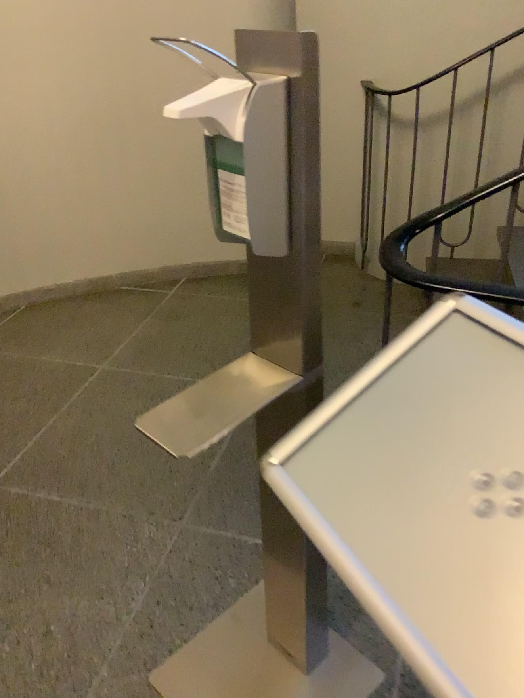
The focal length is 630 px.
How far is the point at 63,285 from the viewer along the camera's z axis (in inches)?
128

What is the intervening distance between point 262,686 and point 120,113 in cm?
247

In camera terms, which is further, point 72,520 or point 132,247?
point 132,247

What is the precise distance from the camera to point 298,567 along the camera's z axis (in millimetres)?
1376

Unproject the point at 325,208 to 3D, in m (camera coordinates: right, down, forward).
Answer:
(0.36, -0.79, 3.56)

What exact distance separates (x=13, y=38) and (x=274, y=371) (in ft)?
7.66

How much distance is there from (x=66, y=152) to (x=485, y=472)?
279cm

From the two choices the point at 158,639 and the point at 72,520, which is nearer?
the point at 158,639

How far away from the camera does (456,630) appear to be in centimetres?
53

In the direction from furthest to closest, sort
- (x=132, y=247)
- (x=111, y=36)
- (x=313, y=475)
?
(x=132, y=247) > (x=111, y=36) > (x=313, y=475)

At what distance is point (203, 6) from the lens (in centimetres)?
278

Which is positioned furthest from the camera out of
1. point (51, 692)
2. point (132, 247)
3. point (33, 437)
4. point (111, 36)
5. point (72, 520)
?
point (132, 247)

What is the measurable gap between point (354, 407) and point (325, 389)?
3.55 feet

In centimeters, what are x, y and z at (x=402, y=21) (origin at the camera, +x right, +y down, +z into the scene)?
(65, -151, 290)

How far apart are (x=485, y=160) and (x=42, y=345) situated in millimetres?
2287

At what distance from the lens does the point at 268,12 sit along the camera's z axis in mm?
2926

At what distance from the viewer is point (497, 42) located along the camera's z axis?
2.83m

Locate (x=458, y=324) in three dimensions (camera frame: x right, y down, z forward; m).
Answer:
(0.23, -0.03, 0.74)

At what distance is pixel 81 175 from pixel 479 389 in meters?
2.73

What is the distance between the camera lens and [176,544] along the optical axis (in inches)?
71.9

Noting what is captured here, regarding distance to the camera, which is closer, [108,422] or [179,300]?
[108,422]

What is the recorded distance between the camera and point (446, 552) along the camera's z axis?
1.88ft

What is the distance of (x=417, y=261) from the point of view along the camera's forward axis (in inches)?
128
